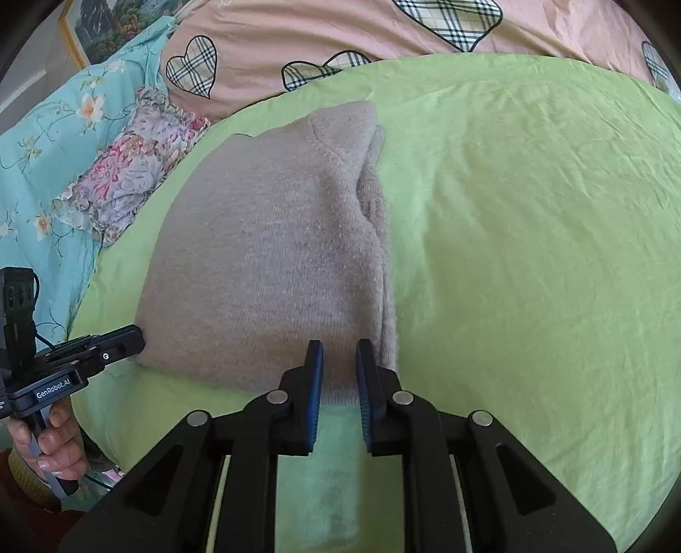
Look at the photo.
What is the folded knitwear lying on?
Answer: A green sheet
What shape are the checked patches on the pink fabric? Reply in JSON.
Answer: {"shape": "heart"}
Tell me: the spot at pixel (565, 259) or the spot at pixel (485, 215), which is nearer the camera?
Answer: the spot at pixel (565, 259)
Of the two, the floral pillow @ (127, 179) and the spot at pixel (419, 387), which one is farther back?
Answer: the floral pillow @ (127, 179)
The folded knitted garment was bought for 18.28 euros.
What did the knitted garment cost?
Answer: The knitted garment cost 18.28 euros.
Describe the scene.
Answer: A folded, greyish-brown knitted garment lies on a light green sheet, with a black gripper's jaws in front of it. Pink fabric with checked hearts, blue floral fabric and a ruffled floral pillow are around the far and left sides. At the left, a hand holds another black gripper device.
